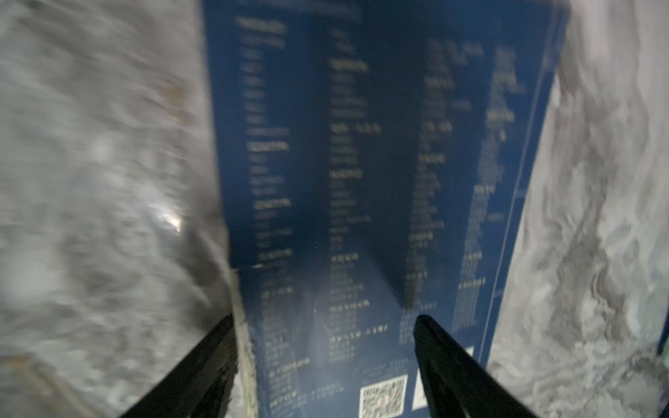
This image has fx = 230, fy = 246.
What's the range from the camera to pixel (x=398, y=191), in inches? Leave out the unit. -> 3.8
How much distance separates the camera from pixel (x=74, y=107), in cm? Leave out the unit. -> 6.8
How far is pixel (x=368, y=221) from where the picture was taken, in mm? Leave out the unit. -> 95
